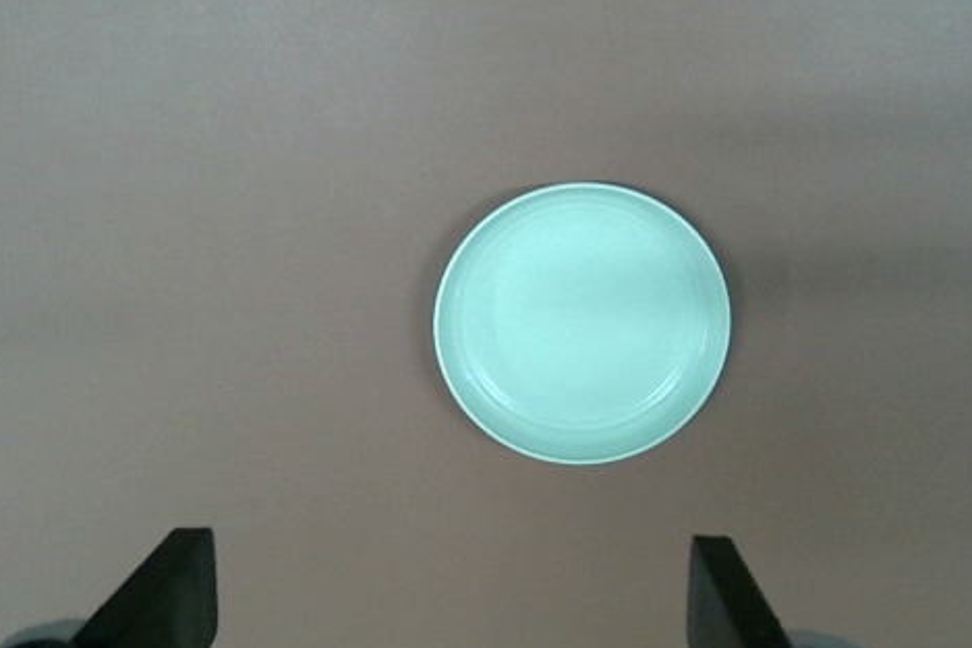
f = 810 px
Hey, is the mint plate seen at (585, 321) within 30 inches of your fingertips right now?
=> Yes.
